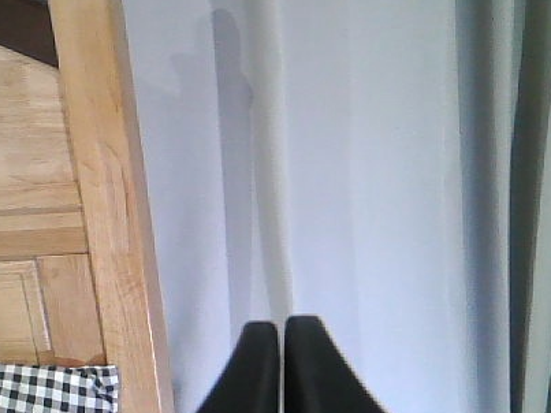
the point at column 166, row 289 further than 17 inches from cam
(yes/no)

Yes

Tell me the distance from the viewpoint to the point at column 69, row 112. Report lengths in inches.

Roughly 29.0 inches

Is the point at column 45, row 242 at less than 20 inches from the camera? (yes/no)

No

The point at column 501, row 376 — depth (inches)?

Roughly 41.0 inches

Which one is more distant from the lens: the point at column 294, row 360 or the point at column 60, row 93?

The point at column 60, row 93

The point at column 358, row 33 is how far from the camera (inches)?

Roughly 32.9 inches

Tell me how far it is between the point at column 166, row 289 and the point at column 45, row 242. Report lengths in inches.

Roughly 7.3 inches

